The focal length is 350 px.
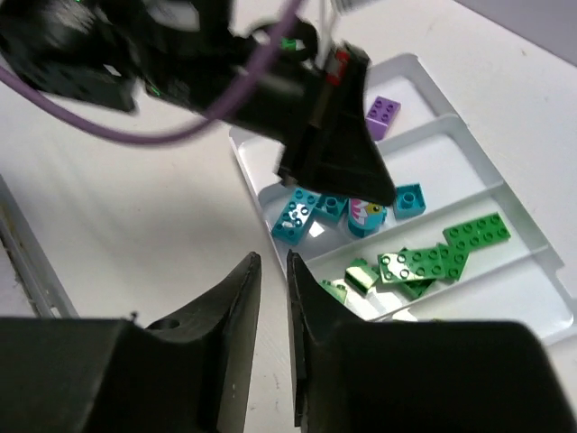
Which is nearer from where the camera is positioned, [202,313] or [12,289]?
[202,313]

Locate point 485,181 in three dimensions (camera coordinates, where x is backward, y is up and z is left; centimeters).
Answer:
(-41.6, 4.8, -23.4)

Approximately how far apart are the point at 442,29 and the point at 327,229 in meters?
0.361

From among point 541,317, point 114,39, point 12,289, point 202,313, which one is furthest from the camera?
point 12,289

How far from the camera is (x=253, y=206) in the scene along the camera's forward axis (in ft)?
1.492

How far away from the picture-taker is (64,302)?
1.455ft

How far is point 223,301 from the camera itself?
0.304ft

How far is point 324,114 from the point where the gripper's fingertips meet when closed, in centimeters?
12.5

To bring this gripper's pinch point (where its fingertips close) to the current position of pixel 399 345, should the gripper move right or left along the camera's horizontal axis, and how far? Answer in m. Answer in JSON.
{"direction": "right", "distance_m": 0.017}

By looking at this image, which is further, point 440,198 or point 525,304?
point 440,198

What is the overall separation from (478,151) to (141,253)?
0.429 metres

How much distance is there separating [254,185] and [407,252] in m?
0.209

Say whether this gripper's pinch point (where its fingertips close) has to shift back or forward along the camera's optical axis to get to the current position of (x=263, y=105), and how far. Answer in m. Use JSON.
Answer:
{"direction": "forward", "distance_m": 0.088}

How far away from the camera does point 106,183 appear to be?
50.1 centimetres

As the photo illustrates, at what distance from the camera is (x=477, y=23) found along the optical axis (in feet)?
1.691

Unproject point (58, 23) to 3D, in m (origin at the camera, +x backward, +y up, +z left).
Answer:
(-0.212, 0.120, 0.140)

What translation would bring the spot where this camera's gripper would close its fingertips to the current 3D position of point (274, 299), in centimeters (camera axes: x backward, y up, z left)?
(-25.7, -7.2, 1.0)

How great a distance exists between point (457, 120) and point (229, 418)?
0.433m

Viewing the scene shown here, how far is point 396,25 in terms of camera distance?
1.757ft

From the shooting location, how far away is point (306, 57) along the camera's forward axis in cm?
23.7

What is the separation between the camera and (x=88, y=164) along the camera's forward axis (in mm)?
519

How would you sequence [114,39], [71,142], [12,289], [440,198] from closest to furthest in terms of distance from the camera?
[114,39] < [440,198] < [12,289] < [71,142]

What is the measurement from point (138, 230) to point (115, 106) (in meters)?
0.255

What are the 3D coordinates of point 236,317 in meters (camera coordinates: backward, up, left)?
(-0.091, -0.025, 0.013)

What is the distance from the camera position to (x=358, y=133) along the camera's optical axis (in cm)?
25.3

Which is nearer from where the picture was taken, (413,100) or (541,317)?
(541,317)

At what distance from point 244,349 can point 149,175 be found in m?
0.439
